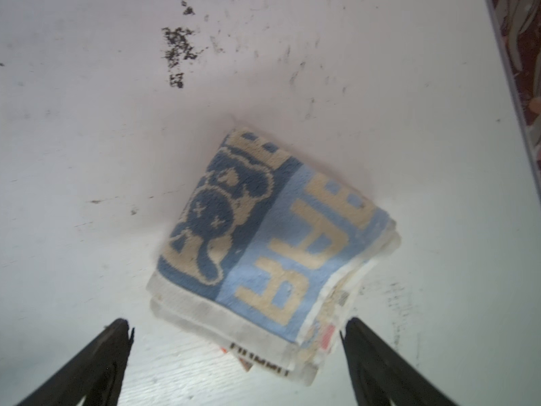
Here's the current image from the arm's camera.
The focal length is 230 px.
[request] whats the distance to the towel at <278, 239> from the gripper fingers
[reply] Roughly 6.4 cm.
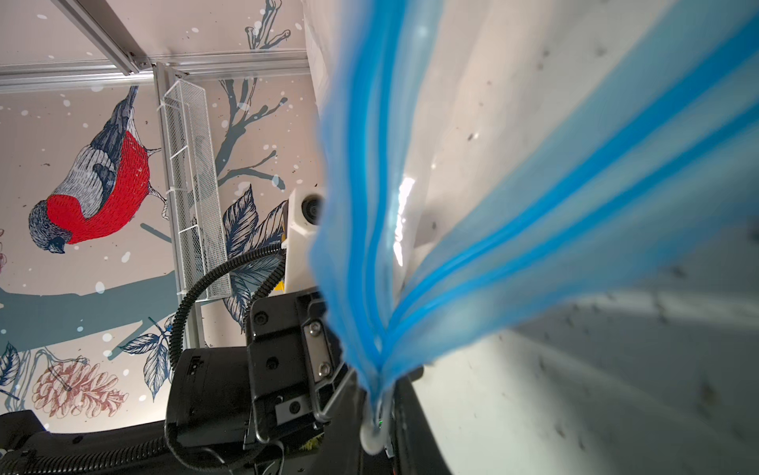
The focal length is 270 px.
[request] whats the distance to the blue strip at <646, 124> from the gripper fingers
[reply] Roughly 9.6 cm.
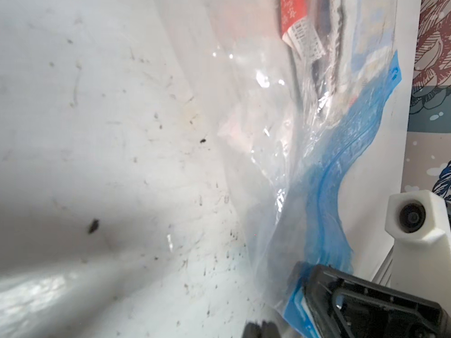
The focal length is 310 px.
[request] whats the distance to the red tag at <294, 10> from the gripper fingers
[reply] Roughly 14.0 cm.
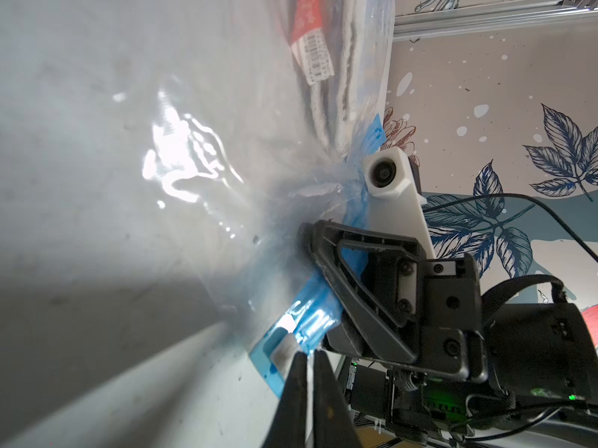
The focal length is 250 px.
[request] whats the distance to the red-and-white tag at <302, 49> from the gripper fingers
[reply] Roughly 12.3 cm.
